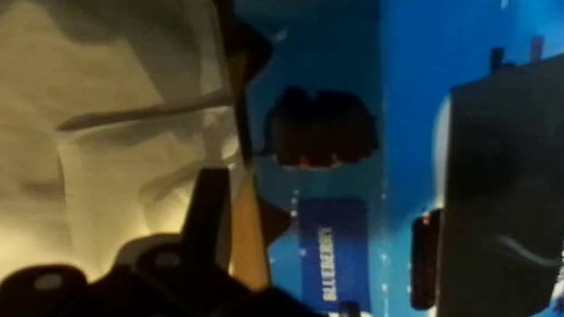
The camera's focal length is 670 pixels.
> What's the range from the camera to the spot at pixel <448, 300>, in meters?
Its depth is about 0.169m.
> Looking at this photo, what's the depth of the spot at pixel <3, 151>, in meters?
Around 0.150m.
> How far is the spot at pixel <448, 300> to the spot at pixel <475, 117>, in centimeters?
approx 5.2cm
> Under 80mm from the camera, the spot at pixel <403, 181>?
Nope
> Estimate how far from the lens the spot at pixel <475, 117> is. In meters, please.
The depth is 0.142m.
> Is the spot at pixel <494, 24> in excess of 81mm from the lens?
Yep
